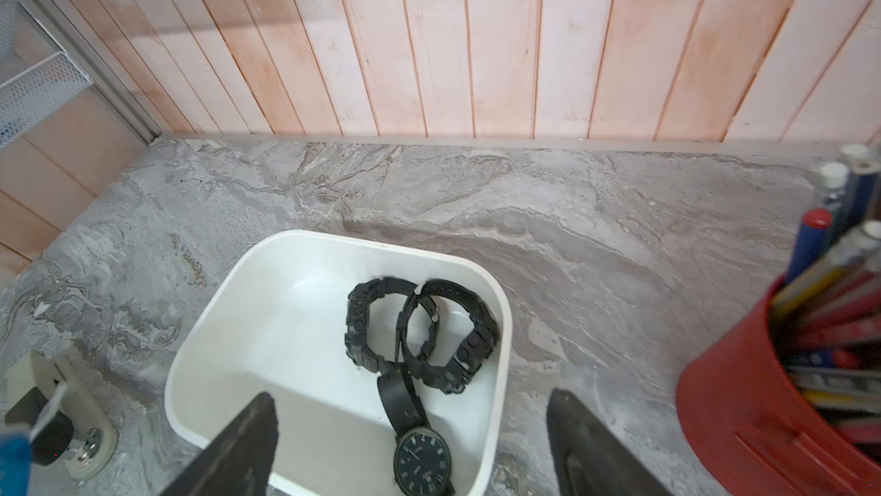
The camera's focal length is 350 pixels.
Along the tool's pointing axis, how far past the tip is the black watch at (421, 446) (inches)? Roughly 3.5 in.
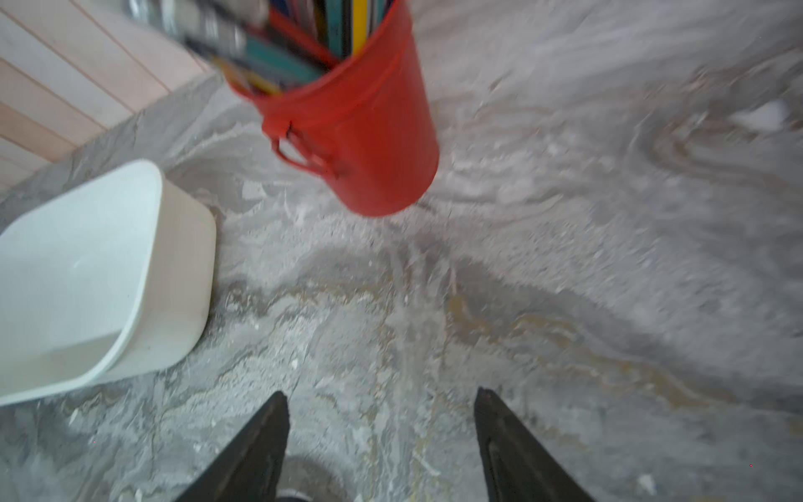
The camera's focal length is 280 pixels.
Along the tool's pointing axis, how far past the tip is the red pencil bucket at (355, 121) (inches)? Roughly 3.3 in.
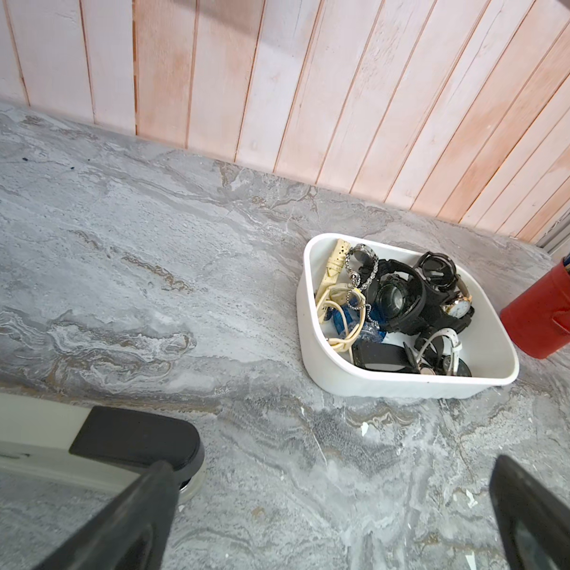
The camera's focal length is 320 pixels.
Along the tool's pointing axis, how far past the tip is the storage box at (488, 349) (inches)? Roughly 9.5 in.
